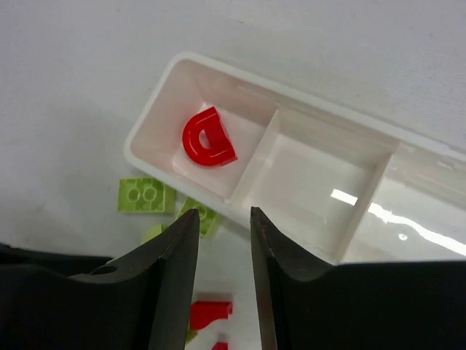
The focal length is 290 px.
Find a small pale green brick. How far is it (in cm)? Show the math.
Pixel: (144, 195)
Endpoints: (119, 195), (175, 195)
Apparent size = 175 - 119 = 56 px
True size ≈ 5.1 cm
Depth = focal length · true size / apparent size = 290 · 5.1 / 56 = 26.4 cm
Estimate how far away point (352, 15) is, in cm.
26.3
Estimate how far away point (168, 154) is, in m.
0.266
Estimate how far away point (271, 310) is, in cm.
7.4
